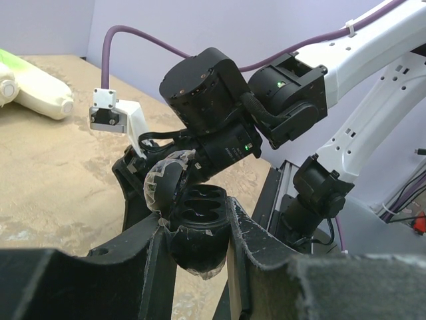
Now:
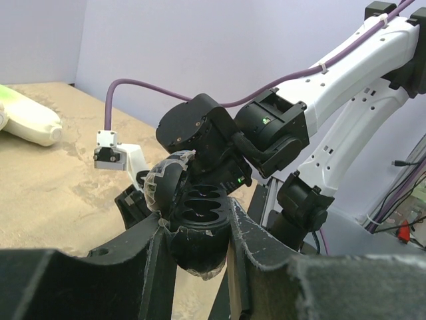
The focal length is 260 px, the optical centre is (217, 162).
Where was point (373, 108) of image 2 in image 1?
[404, 88]
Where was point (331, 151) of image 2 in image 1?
[353, 134]
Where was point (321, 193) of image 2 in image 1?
[339, 178]
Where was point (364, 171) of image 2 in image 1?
[383, 159]
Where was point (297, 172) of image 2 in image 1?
[316, 155]
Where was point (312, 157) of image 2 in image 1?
[332, 140]
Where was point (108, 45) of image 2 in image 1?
[120, 17]
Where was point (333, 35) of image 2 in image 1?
[363, 10]
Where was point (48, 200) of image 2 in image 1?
[60, 174]
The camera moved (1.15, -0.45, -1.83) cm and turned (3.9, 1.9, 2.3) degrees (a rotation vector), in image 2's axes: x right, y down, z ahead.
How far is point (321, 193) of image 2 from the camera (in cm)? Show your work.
Match in image 1: (339, 178)
Lens distortion: small
Corrected for the turn = (339, 178) rotated by (-3.9, -1.9, -2.3) degrees = (330, 191)
Shift in x = 330 - 321 = 9 px, too small to triangulate
Depth ~ 42.4 cm
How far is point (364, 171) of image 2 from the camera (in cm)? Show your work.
Match in image 1: (383, 159)
Lens distortion: small
Corrected for the turn = (383, 159) rotated by (-3.9, -1.9, -2.3) degrees = (371, 170)
Shift in x = 371 - 364 = 7 px, too small to triangulate
Depth ~ 69.8 cm
